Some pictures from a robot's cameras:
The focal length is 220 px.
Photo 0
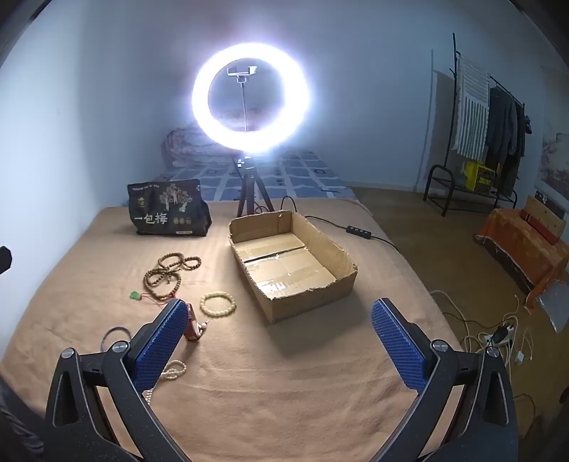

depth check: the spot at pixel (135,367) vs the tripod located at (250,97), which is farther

the tripod located at (250,97)

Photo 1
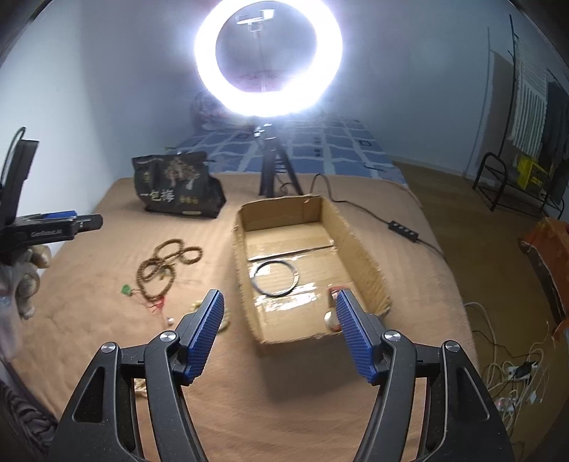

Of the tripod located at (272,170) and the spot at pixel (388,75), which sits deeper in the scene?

the spot at pixel (388,75)

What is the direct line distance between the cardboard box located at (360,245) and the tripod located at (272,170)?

around 216 millimetres

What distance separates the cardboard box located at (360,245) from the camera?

around 309 millimetres

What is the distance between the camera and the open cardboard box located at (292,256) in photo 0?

around 476 millimetres

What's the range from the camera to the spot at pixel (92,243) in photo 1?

around 407 millimetres

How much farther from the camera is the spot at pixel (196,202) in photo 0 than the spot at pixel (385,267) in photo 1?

160 millimetres

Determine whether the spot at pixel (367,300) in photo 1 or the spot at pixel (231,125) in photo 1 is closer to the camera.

the spot at pixel (367,300) in photo 1

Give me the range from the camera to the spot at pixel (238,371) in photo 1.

around 233 millimetres

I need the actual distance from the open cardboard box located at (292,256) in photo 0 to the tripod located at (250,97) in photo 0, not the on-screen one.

around 370 millimetres

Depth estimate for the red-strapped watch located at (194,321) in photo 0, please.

around 296 millimetres

